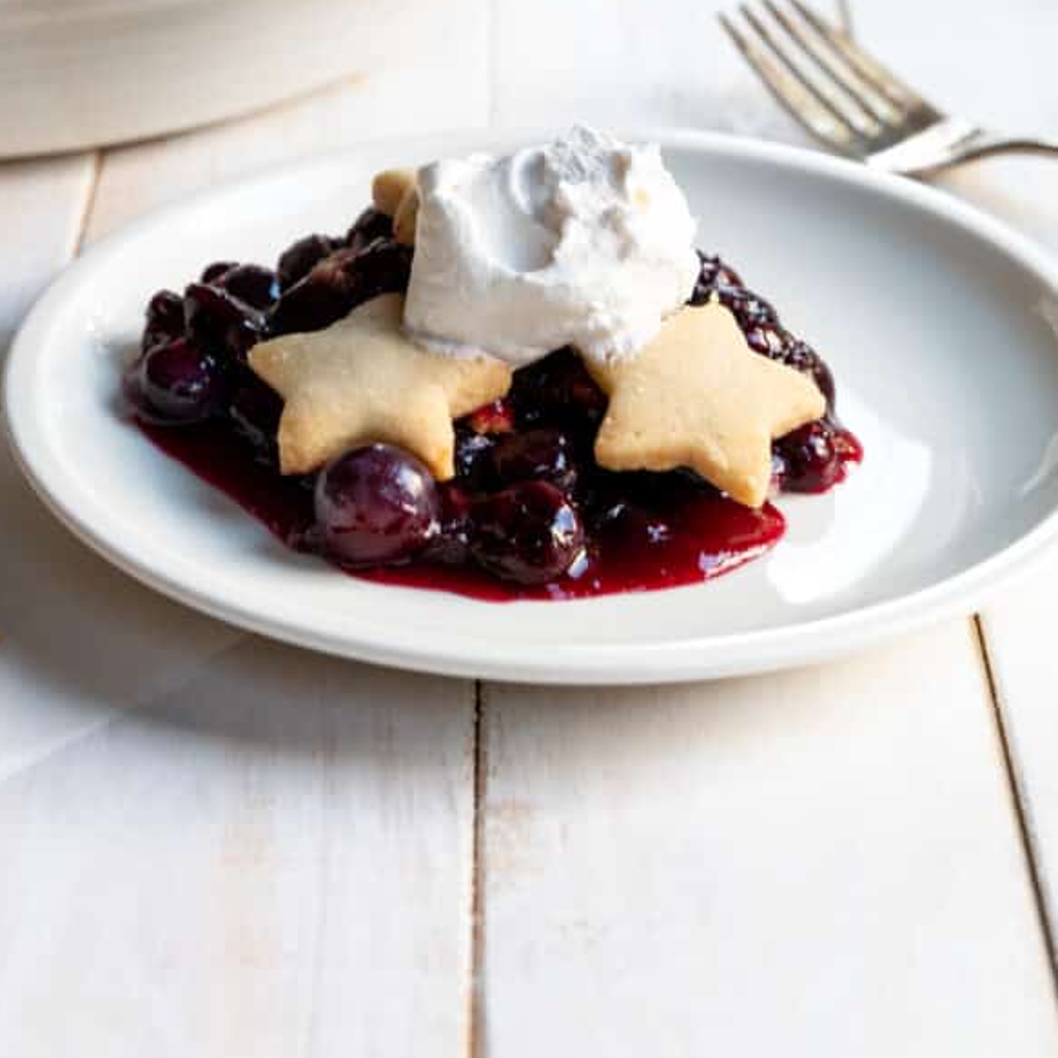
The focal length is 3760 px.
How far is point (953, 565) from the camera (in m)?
0.59
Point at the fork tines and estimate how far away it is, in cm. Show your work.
Location: (824, 75)
Edges: (721, 13), (908, 133)
Size in the image = √((908 - 721)² + (133 - 13)²) = 222 px
True size ≈ 4.6 cm
Depth = focal length · true size / size in the image = 3760 · 4.6 / 222 = 77.9 cm
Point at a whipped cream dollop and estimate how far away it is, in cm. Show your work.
Location: (548, 251)
Edges: (412, 273), (694, 229)
Size in the image = √((694 - 412)² + (273 - 229)²) = 285 px
True size ≈ 4.6 cm
Depth = focal length · true size / size in the image = 3760 · 4.6 / 285 = 60.7 cm
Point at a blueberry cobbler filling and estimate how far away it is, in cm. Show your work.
Location: (499, 443)
Edges: (126, 376), (828, 489)
Size in the image = √((828 - 126)² + (489 - 376)²) = 711 px
True size ≈ 11.4 cm
Depth = focal length · true size / size in the image = 3760 · 11.4 / 711 = 60.3 cm
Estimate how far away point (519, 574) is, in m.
0.58
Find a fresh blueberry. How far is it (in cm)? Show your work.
Location: (374, 507)
Edges: (313, 516), (436, 496)
Size in the image = √((436 - 313)² + (516 - 496)²) = 125 px
True size ≈ 1.9 cm
Depth = focal length · true size / size in the image = 3760 · 1.9 / 125 = 57.2 cm
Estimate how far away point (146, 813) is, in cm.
56.7
